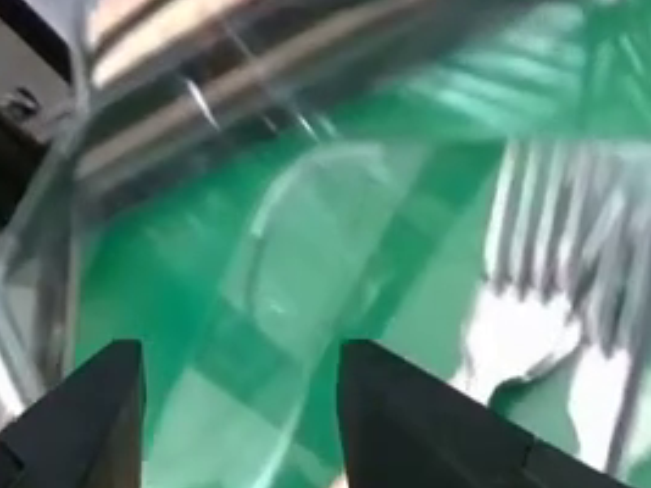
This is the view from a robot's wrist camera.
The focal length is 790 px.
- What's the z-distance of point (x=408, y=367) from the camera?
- Roughly 9.8 centimeters
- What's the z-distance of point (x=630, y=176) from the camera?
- Roughly 23.9 centimeters
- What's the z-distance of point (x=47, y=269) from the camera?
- Roughly 33.3 centimeters
